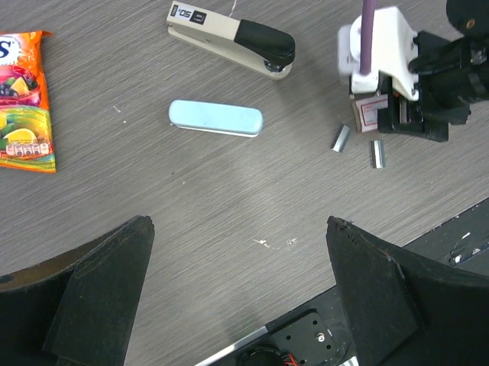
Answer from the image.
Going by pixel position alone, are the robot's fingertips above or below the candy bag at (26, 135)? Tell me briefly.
In the image, the robot's fingertips are below the candy bag at (26, 135).
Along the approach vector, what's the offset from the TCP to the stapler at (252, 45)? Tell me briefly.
Close to 23.0 centimetres.
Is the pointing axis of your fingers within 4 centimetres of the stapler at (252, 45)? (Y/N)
Y
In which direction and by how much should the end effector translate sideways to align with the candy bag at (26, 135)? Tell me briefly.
About 24.2 centimetres left.
